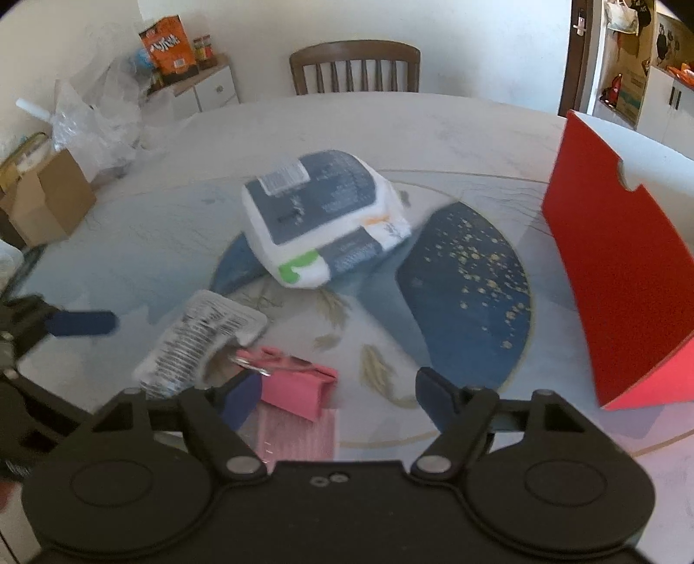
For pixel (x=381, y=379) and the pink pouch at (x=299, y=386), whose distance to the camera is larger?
pixel (x=381, y=379)
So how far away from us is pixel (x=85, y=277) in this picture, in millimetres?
about 275 mm
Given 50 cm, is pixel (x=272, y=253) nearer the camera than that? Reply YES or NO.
YES
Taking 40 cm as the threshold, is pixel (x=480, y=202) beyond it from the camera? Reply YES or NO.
NO
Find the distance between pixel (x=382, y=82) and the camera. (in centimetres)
about 98.3 cm
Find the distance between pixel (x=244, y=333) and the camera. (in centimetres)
about 21.2 cm
